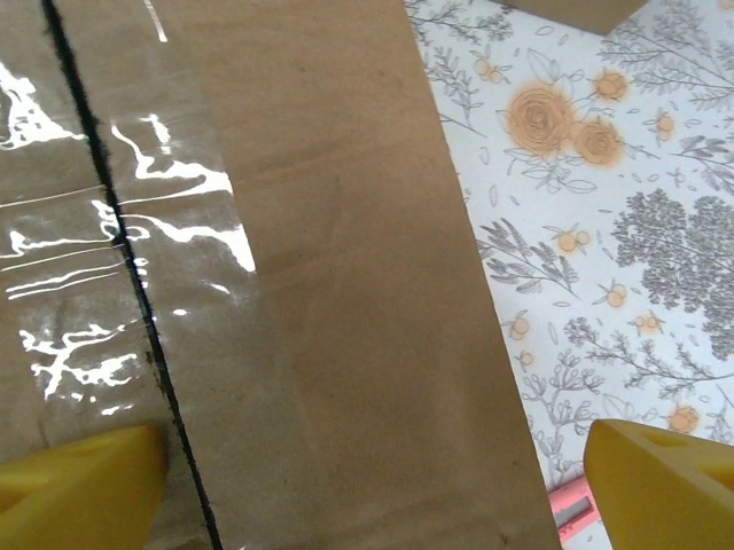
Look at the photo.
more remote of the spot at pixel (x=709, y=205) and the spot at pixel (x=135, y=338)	the spot at pixel (x=709, y=205)
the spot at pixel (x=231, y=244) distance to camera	87 millimeters
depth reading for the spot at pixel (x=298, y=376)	85 millimeters
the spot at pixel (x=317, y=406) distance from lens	85 millimeters
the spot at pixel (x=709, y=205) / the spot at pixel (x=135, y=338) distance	348 millimeters
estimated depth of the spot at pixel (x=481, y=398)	93 millimeters
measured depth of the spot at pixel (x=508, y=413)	95 millimeters
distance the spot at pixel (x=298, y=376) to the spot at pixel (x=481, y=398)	38 millimeters
